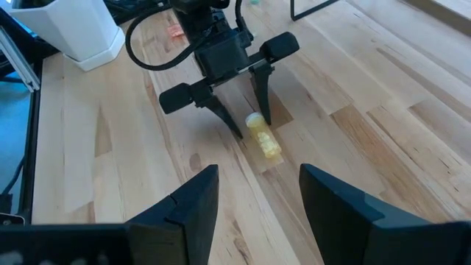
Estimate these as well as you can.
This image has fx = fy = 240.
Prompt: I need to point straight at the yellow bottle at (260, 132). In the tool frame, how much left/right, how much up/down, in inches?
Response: right by 0.7in, down by 2.5in

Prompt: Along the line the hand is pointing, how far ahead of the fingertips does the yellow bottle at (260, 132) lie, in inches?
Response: 8.9in

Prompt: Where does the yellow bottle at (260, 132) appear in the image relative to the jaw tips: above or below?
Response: above

